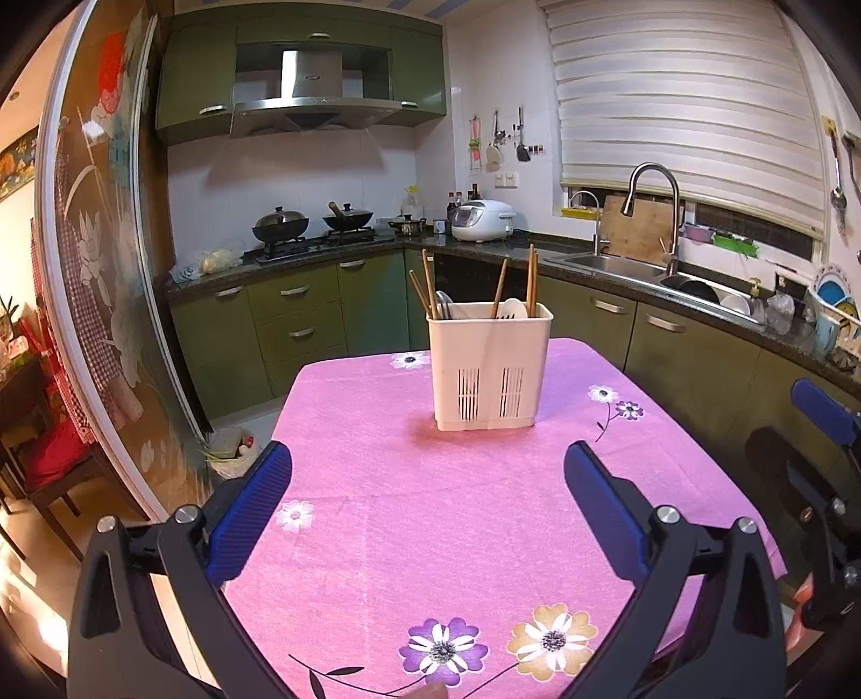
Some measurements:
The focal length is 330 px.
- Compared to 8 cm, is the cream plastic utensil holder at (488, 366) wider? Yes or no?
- yes
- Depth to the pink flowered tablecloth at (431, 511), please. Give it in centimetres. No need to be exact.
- Close to 32 cm.
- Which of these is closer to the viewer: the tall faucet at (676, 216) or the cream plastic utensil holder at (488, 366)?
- The closer one is the cream plastic utensil holder.
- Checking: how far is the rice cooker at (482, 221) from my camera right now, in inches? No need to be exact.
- I'd estimate 58 in.
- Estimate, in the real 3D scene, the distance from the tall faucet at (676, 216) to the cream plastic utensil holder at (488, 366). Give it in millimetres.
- Looks like 1142 mm.
